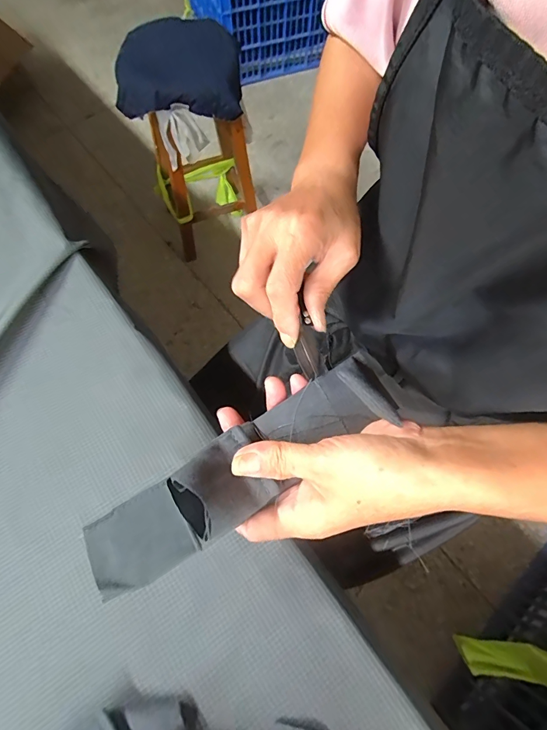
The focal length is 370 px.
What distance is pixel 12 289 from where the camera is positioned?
381 mm

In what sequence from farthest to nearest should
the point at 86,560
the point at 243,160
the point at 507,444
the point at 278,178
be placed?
the point at 278,178 → the point at 243,160 → the point at 86,560 → the point at 507,444

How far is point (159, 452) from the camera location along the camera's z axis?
0.342 metres

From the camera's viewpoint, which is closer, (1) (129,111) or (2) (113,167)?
(1) (129,111)

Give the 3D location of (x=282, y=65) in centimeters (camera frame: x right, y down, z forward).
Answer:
(4.6, -140.1, 162.8)

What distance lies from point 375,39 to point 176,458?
0.378 meters

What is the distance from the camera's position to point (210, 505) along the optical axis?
188 millimetres

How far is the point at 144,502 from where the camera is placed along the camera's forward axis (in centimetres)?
22.6

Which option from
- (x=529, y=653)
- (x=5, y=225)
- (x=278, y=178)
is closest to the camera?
(x=5, y=225)

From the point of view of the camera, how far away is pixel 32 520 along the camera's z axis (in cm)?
32.2

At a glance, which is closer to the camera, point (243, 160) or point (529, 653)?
point (529, 653)

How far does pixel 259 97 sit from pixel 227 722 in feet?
6.433

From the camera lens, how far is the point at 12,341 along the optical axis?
0.356 m

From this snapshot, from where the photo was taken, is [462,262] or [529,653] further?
[529,653]

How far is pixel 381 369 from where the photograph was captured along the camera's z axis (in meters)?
0.365

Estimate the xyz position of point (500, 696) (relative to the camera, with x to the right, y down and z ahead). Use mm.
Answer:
(481, 697, 851)

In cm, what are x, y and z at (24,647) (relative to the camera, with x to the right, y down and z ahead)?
(-18.2, 20.5, 29.1)

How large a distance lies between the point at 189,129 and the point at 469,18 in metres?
0.870

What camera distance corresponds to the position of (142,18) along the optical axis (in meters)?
2.043

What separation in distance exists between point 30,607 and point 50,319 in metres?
0.244

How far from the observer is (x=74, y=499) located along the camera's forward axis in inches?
12.86

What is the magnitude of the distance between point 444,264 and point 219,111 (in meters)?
0.847

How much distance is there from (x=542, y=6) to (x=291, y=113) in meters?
1.794
